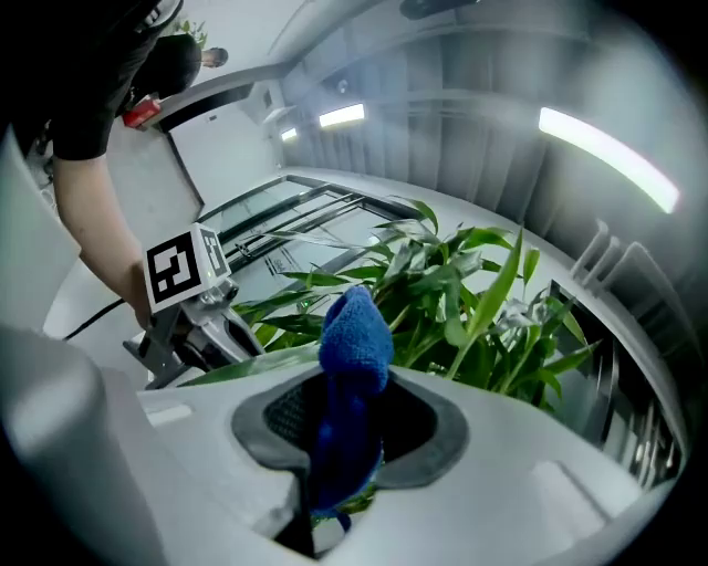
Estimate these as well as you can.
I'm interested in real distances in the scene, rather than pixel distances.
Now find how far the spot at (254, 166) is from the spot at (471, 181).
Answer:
Best guess: 493.6 cm.
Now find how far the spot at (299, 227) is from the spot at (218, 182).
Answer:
Best guess: 396.8 cm.
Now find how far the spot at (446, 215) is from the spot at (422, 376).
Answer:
Best guess: 174.5 cm.
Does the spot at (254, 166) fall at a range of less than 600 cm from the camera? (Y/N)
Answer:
Y
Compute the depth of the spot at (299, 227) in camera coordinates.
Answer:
157.8 cm.
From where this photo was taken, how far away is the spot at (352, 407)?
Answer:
Around 7.5 cm.
